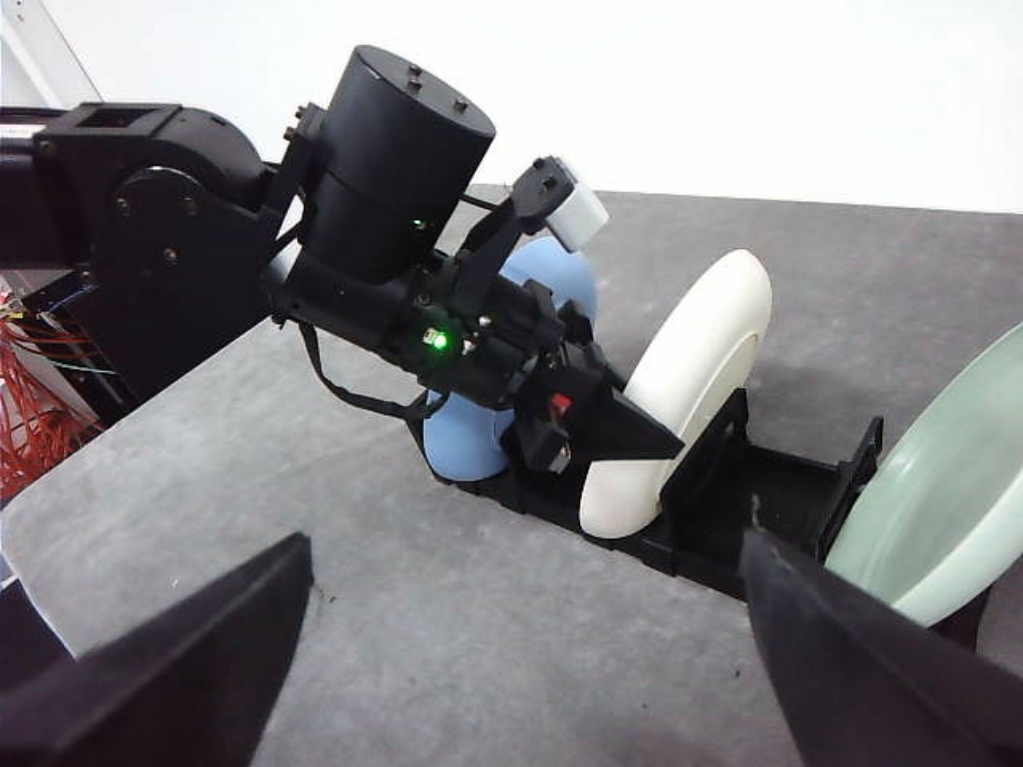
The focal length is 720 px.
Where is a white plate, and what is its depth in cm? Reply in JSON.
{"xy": [700, 355], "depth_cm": 37.0}
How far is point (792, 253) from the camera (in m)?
0.72
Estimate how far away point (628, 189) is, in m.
0.94
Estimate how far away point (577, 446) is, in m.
0.39
